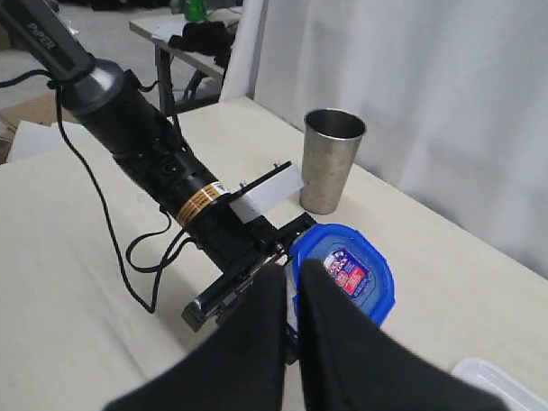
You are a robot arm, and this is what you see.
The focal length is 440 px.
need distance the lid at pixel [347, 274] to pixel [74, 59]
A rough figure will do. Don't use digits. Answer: two hundred sixty-seven millimetres
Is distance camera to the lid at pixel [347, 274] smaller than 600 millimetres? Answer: yep
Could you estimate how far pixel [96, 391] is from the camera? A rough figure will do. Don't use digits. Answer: four hundred twenty-five millimetres
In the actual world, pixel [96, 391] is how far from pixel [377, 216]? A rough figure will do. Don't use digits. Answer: four hundred fifty-seven millimetres
